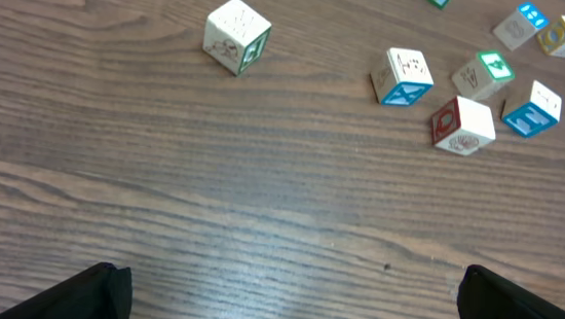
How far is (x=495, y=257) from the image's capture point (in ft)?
0.750

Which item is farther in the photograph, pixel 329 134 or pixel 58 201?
pixel 329 134

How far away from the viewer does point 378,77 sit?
0.850 feet

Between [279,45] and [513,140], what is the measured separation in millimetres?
219

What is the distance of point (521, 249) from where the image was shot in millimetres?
239

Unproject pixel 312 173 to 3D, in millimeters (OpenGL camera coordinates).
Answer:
(19, -9, -214)

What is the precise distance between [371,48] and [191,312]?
24.2 cm

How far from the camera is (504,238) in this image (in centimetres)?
23.9

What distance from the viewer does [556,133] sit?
315mm

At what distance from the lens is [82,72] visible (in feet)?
0.647

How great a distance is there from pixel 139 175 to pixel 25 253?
61mm

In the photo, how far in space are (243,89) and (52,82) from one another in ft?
0.364

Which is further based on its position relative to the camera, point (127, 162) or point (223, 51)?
point (223, 51)

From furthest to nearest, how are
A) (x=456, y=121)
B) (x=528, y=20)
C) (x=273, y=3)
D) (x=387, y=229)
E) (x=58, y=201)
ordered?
(x=528, y=20) > (x=273, y=3) > (x=456, y=121) > (x=387, y=229) > (x=58, y=201)

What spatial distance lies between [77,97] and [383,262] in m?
0.204

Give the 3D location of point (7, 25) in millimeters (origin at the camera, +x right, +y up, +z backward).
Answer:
(-161, 79, -196)

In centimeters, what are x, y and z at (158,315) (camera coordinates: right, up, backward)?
(-5.8, -7.3, -15.5)

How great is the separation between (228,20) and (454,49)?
232mm

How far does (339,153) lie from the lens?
227 millimetres

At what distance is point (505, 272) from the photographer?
0.226 meters

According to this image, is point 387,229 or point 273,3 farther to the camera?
point 273,3

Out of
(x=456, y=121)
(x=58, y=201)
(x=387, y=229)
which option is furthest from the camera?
(x=456, y=121)

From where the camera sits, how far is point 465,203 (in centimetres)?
24.2
